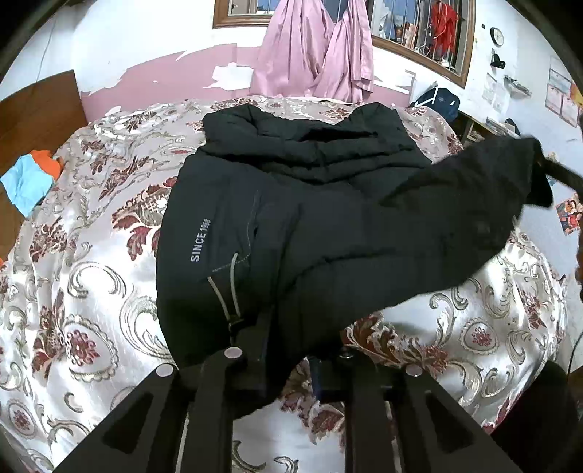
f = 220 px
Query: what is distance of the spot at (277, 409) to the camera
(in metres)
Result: Roughly 0.173 m
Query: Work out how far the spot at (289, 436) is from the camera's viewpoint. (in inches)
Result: Roughly 6.0 in
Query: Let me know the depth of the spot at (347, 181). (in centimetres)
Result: Roughly 39.4 cm
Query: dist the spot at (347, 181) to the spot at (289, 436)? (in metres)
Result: Roughly 0.401 m
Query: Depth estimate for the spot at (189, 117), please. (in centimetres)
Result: Roughly 70.1 cm
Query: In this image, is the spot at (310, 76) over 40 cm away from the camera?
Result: Yes
